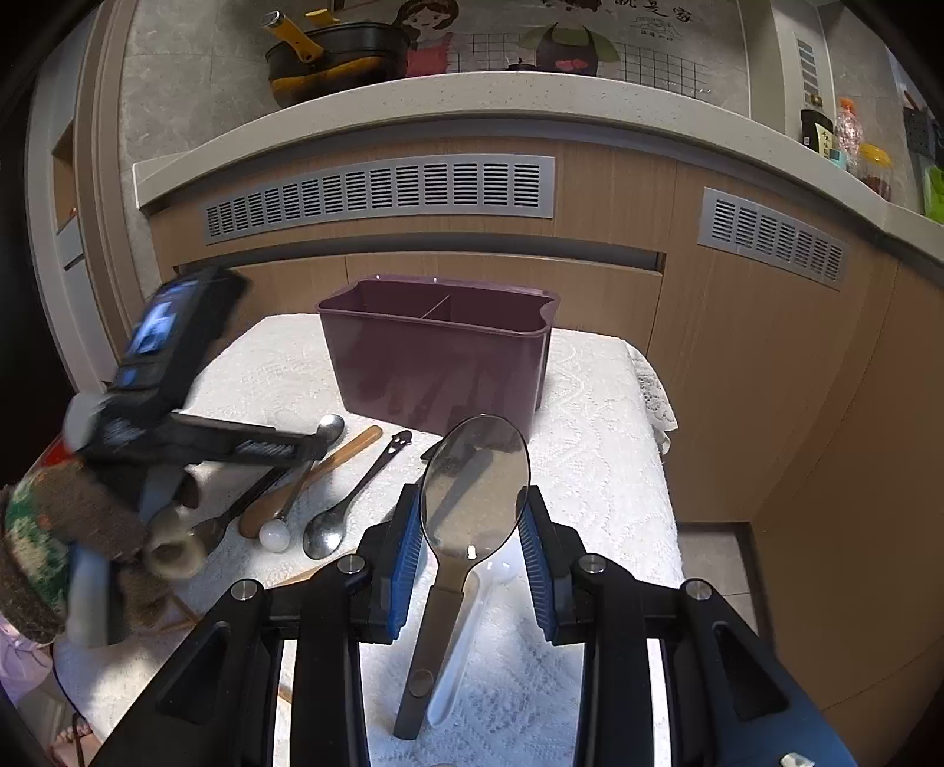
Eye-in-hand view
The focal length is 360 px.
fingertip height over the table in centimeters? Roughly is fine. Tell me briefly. To bring its tips level with the table, the hand must descend 10 centimetres.
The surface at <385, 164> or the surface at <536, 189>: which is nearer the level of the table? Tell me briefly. The one that's lower is the surface at <536, 189>.
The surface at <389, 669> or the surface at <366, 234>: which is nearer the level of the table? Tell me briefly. Of the surface at <389, 669> and the surface at <366, 234>, the surface at <389, 669> is lower.
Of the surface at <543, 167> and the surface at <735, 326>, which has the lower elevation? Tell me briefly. The one that's lower is the surface at <735, 326>.
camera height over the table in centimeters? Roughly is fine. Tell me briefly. The camera is 21 centimetres above the table.
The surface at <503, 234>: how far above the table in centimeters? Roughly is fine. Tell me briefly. Measured up from the table, the surface at <503, 234> is at 12 centimetres.
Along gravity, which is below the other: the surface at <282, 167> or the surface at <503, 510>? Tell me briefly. The one that's lower is the surface at <503, 510>.
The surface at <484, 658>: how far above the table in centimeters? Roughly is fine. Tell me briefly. Measured up from the table, the surface at <484, 658> is at 0 centimetres.
